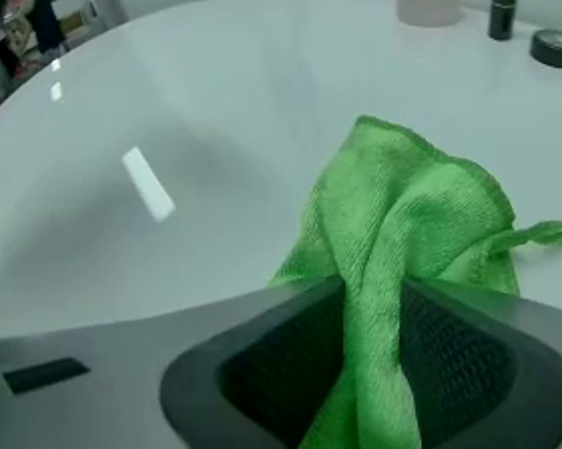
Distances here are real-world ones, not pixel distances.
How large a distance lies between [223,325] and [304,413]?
1.76 inches

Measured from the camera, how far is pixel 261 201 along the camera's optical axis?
171 millimetres

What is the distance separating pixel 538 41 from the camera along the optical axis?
0.160 meters

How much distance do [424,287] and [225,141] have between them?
0.164m

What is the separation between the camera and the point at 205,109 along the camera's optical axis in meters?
0.245

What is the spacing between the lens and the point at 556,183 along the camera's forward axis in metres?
0.116

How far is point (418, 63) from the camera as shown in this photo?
0.687 feet

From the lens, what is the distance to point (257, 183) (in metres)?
0.180

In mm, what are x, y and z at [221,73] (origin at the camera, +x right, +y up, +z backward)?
(-65, 143, -280)

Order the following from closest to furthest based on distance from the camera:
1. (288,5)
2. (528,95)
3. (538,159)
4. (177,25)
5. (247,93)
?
(538,159) → (528,95) → (247,93) → (288,5) → (177,25)

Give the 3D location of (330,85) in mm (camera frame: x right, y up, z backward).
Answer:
(35, 109, -221)

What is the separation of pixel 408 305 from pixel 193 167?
0.518ft

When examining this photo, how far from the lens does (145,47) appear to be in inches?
15.97

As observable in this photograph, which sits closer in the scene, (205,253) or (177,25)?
(205,253)

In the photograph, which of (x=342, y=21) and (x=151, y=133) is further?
(x=342, y=21)

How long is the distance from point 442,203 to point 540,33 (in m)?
0.232

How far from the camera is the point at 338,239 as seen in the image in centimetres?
12.2

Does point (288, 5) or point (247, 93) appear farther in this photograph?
point (288, 5)

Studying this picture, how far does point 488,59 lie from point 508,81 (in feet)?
0.131

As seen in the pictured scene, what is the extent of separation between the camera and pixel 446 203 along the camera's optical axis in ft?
0.347

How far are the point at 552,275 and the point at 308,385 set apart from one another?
106 millimetres

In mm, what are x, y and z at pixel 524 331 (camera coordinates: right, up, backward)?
(55, -30, -59)

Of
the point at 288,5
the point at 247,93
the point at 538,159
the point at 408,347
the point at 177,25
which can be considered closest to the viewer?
the point at 408,347
